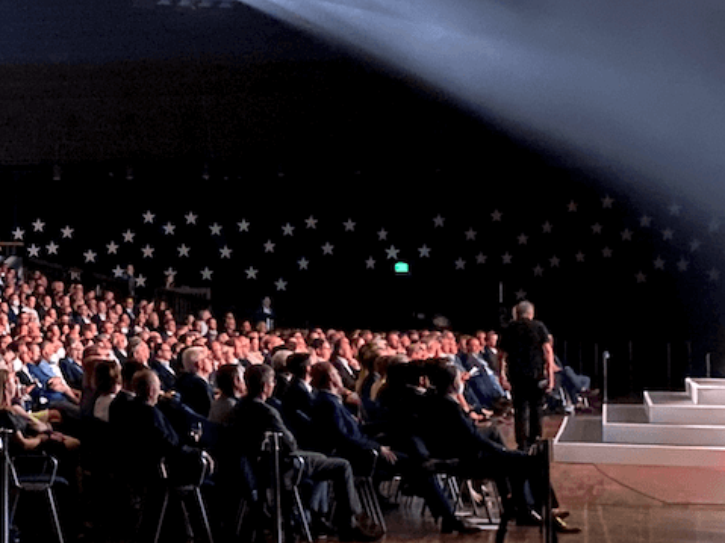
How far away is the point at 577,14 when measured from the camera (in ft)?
67.6

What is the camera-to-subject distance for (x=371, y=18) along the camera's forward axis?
21.8 metres

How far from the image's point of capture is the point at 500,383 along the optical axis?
15941mm

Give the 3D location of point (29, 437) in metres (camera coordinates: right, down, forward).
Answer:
(-2.04, 1.02, 6.86)

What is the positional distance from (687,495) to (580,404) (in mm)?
7890

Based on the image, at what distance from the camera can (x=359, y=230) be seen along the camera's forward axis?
69.3ft

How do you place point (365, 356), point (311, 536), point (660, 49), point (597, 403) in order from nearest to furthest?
point (311, 536) → point (365, 356) → point (597, 403) → point (660, 49)

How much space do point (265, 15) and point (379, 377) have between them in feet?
45.1

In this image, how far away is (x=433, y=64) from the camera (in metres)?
21.9

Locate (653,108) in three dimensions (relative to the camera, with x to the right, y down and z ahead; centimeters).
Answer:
(518, -291, 2018)

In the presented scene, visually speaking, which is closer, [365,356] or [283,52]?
[365,356]

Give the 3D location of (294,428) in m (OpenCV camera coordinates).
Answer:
(-0.43, 1.00, 7.15)

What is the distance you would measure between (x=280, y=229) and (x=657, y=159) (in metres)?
6.97

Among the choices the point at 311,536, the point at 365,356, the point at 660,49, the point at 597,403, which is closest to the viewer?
the point at 311,536

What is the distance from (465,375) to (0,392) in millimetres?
7220

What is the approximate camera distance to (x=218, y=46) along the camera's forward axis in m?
22.1

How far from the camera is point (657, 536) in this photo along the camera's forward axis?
6.70m

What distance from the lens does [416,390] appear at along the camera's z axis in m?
6.63

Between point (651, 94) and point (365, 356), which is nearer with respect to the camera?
point (365, 356)

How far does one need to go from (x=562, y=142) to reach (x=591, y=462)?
455 inches

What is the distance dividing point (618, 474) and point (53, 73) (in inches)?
634

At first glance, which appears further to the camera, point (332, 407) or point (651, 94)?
point (651, 94)

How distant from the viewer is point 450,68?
71.4ft
